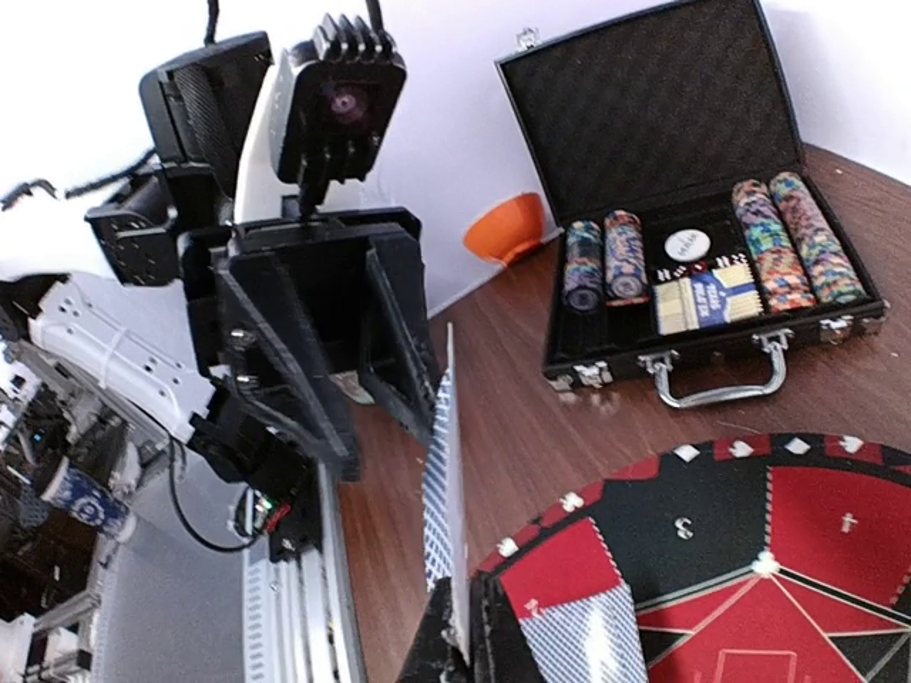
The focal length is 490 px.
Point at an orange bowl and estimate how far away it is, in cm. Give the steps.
Location: (507, 234)
Opposite edges: (494, 208), (524, 255)
Size in pixels = sqrt((524 - 494)**2 + (255 - 208)**2) = 56 px
True size ~ 6.8 cm
Distance from the camera = focal length * true size / size in pixels = 490 * 6.8 / 56 = 59.5 cm
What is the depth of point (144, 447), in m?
0.79
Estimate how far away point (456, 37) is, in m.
0.49
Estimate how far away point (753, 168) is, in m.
0.43
